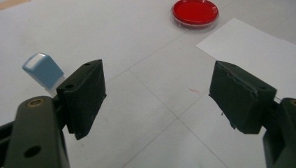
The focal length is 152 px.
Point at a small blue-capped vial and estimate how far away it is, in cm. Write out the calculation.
Pixel: (43, 71)
Opposite edges: (36, 81), (54, 61)
Size in the image = sqrt((54 - 36)^2 + (81 - 61)^2) = 27 px
Physical size: about 2.4 cm
Depth = focal length * physical size / size in the image = 152 * 2.4 / 27 = 13.5 cm
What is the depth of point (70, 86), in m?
0.076
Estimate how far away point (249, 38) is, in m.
0.231
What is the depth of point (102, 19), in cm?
27.4
